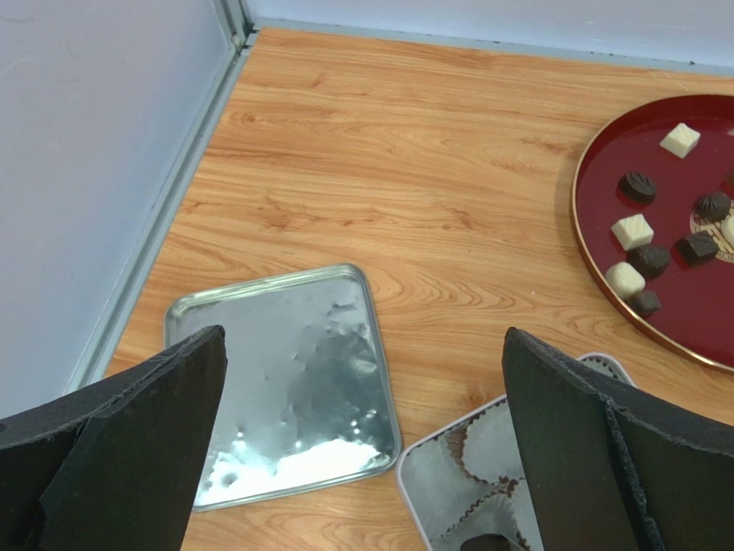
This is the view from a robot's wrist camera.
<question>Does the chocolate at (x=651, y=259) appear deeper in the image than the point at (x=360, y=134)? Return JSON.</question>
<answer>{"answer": false}</answer>
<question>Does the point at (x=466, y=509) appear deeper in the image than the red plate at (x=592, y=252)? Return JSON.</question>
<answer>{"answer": false}</answer>
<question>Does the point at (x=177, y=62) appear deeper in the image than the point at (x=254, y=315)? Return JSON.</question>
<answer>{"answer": true}</answer>
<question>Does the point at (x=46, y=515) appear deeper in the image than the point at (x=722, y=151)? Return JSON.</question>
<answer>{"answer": false}</answer>
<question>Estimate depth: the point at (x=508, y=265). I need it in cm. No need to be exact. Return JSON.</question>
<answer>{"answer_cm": 46}</answer>
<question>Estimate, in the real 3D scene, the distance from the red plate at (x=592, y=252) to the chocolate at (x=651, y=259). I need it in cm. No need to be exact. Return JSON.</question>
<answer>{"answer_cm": 5}</answer>
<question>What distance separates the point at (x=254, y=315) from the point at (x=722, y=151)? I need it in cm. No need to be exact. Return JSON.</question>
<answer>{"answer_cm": 50}</answer>
